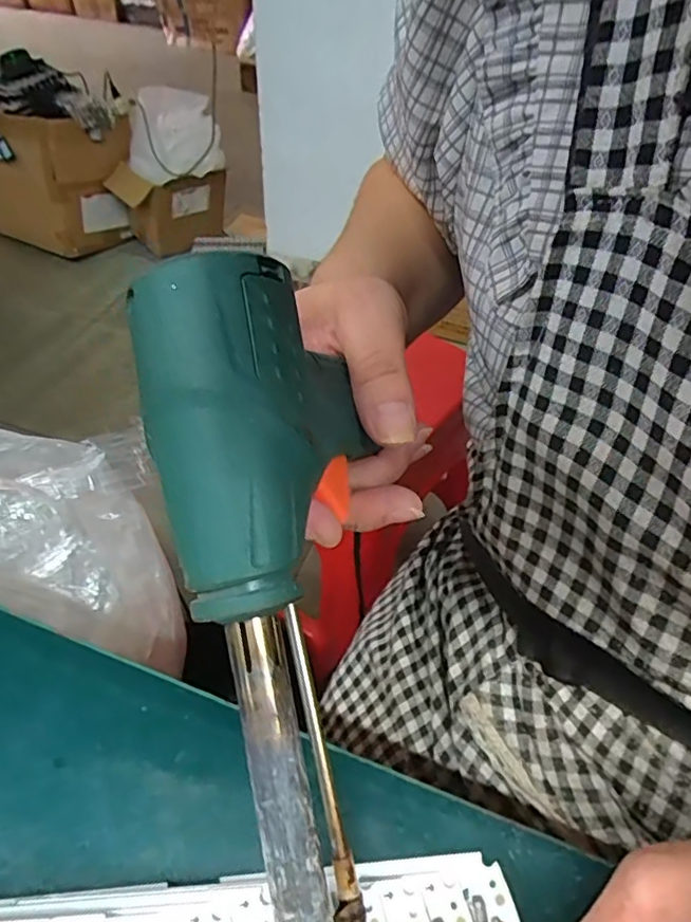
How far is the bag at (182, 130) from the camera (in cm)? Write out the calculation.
Edge pixels: (161, 86), (161, 186)
Actual size ~ 25.5 cm
Size in pixels = 186 - 86 = 100 px
Focal length ~ 590 px
Distance from the camera = focal length * actual size / size in pixels = 590 * 25.5 / 100 = 150.4 cm
